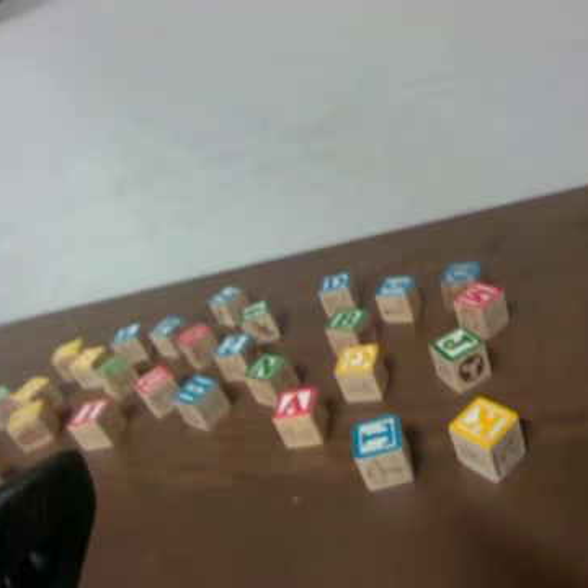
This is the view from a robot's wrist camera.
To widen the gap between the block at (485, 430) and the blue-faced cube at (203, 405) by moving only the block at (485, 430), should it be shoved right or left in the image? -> right
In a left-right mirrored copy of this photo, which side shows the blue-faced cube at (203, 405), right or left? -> right
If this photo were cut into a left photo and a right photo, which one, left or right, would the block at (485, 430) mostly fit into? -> right
